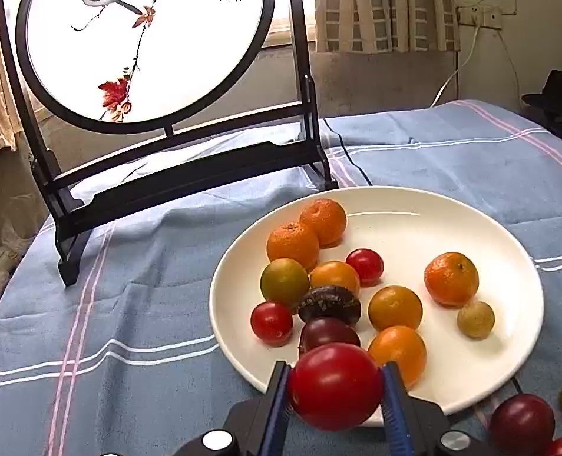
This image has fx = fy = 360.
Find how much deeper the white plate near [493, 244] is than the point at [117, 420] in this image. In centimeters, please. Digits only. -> 6
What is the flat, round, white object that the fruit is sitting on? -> A plate
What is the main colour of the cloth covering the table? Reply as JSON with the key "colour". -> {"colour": "blue"}
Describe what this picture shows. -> A gripper holds a shiny red fruit over a plate of assorted small fruits on a cloth-covered table, with a round decorative screen on a stand behind it.
